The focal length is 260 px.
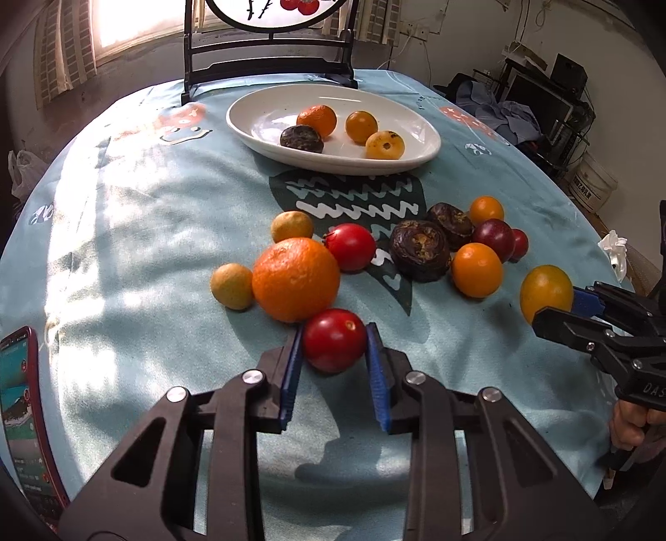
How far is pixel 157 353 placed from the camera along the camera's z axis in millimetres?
114

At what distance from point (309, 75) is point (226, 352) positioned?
2.153 ft

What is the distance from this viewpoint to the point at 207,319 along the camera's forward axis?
0.133m

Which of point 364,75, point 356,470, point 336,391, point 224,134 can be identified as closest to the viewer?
point 356,470

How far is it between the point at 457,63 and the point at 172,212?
1646 millimetres

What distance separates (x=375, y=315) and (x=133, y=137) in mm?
379

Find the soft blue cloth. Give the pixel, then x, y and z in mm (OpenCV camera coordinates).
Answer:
[146, 233], at (-147, -24, 161)

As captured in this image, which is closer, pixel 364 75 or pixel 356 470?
pixel 356 470

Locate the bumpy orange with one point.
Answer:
[296, 279]

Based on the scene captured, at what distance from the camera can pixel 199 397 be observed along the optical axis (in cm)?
7.1

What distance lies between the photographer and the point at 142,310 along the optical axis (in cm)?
12.5

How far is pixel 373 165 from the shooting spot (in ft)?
0.644

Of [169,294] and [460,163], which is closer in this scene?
[169,294]

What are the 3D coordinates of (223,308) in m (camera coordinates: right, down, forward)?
(-0.064, 0.026, 0.139)

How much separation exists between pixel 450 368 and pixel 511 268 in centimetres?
12.4

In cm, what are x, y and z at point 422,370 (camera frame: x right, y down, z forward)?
(5.1, 6.0, 13.0)

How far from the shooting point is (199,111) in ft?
0.988

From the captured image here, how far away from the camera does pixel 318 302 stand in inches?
4.71

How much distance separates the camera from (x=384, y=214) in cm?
21.1
